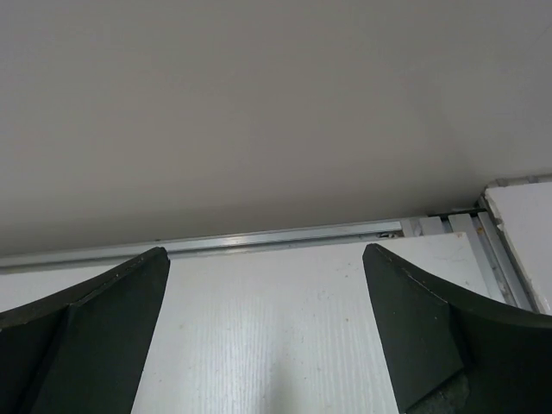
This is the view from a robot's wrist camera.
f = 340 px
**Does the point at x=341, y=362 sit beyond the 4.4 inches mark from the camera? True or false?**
true

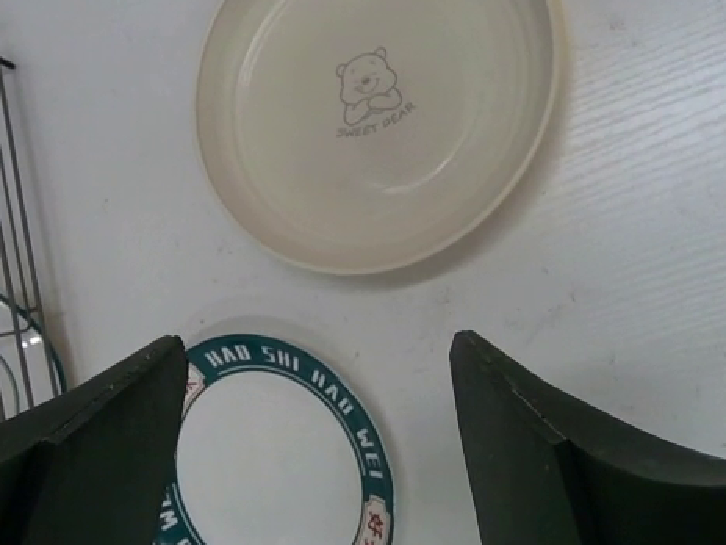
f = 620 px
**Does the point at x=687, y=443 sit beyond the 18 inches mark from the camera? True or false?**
false

